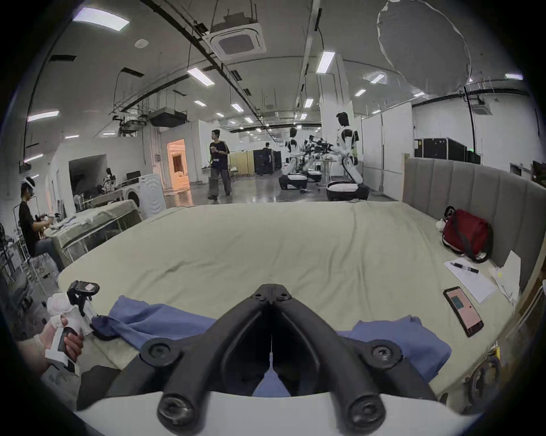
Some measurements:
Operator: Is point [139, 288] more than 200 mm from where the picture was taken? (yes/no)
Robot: Yes.
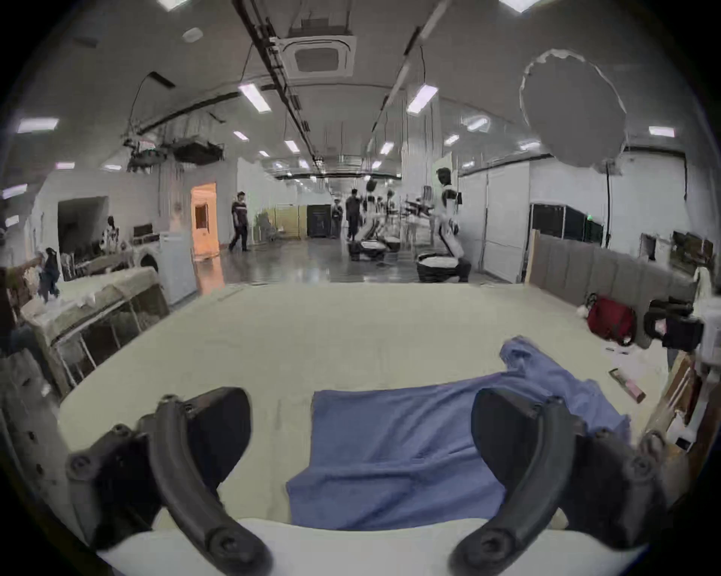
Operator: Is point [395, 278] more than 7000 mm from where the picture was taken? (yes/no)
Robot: No.
